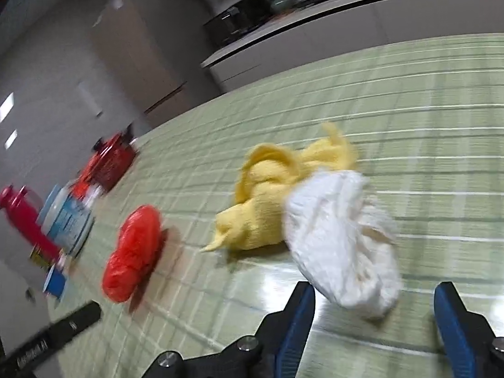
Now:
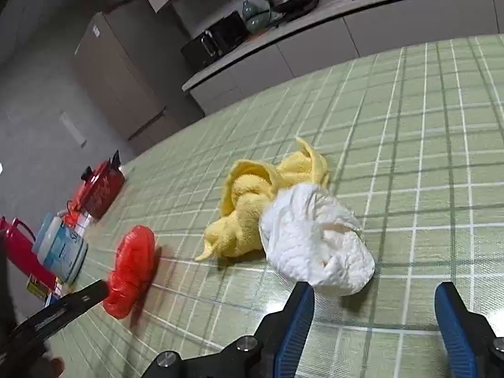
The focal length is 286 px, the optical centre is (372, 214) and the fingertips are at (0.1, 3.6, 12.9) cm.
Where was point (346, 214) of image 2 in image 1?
[383, 215]
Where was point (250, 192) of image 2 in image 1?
[269, 180]
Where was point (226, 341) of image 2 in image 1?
[229, 340]
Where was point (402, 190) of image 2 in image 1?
[441, 193]
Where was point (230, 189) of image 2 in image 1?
[246, 175]
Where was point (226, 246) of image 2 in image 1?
[237, 238]
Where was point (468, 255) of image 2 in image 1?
out of view
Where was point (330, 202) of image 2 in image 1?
[374, 202]
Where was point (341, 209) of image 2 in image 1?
[378, 211]
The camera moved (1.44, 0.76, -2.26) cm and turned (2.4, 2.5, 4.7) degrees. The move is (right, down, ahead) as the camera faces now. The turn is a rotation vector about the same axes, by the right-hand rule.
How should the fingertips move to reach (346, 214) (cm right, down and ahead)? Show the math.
In image 1: (383, 215)
Lens distortion: small
Corrected for the turn = (383, 215) rotated by (-2.4, -2.5, -4.7) degrees = (371, 227)
Disparity in x = 371 - 346 = 25 px
Pixels from centre = 371 - 372 = -1 px
Depth = (focal length × move right - pixels from centre × move ahead) / disparity = (286 × 1.44 - (-1) × (-2.26)) / 25 = (411.84 - 2.26) / 25 = 409.58 / 25 = 16.4 cm
Right of the camera = (x - centre x) × depth / focal length = (346 - 372) × 16.4 / 286 = -1.5 cm
Down from the camera = (y - centre y) × depth / focal length = (214 - 214) × 16.4 / 286 = 0.0 cm
Offset = (right, down, depth) - fingertips = (-1.5, 0.0, 16.4) - (0.1, 3.6, 12.9) = (-1.6, -3.6, 3.5) cm
Between the fingers? no
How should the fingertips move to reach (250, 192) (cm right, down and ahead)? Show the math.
In image 1: (269, 180)
Lens distortion: small
Corrected for the turn = (269, 180) rotated by (-2.4, -2.5, -4.7) degrees = (253, 201)
Disparity in y = 201 - 192 = 9 px, too small to triangulate
Estimated depth ≈ 19.1 cm
Right of the camera ≈ -8.8 cm
Down from the camera ≈ -1.6 cm
Offset = (right, down, depth) - fingertips = (-8.8, -1.6, 19.1) - (0.1, 3.6, 12.9) = (-8.9, -5.2, 6.2) cm
Between the fingers? no
